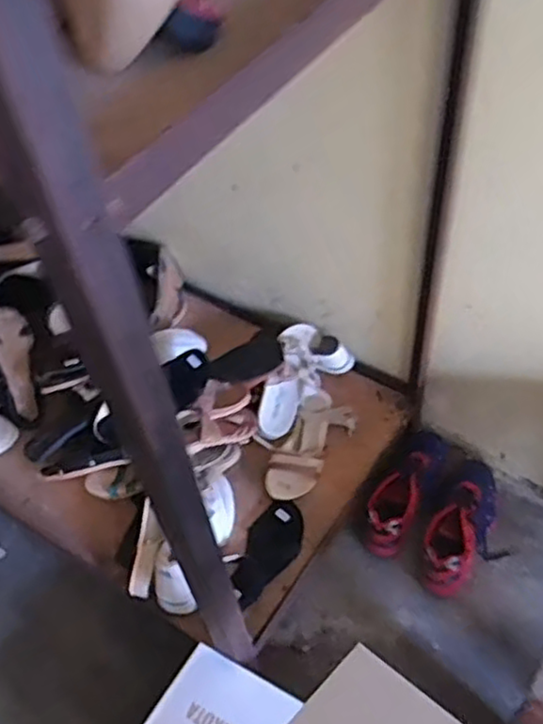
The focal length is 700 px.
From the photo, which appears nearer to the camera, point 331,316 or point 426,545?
point 426,545

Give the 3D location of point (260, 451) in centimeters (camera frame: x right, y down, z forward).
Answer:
(-1.8, 16.3, 124.9)

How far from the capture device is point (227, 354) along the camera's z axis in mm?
1413

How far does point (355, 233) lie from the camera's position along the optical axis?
3.794 feet

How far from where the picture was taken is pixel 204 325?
58.72 inches

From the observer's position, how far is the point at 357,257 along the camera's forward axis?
118.5 cm

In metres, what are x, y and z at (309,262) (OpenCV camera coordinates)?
(0.070, -0.175, 1.271)

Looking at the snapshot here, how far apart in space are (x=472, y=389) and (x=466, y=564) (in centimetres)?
30.9

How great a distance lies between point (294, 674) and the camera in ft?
3.584

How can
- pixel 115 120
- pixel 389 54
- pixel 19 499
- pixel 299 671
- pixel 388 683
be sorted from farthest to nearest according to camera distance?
pixel 19 499
pixel 299 671
pixel 389 54
pixel 388 683
pixel 115 120

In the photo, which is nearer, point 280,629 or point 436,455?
point 280,629

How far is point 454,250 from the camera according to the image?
1.039 metres

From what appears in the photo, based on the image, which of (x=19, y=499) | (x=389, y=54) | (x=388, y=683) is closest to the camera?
(x=388, y=683)

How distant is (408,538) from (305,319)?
465 millimetres

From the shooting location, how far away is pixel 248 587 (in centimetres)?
108.3

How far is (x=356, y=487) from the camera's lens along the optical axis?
4.119 ft

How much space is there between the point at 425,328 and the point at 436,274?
129 mm

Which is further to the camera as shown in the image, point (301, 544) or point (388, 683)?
point (301, 544)

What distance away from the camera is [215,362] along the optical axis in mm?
1403

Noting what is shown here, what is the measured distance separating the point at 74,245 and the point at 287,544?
832 millimetres

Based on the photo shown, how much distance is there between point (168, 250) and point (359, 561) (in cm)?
74.8

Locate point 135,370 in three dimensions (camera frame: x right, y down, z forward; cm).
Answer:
(-8.9, 0.7, 47.5)

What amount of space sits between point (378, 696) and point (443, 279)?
27.92 inches
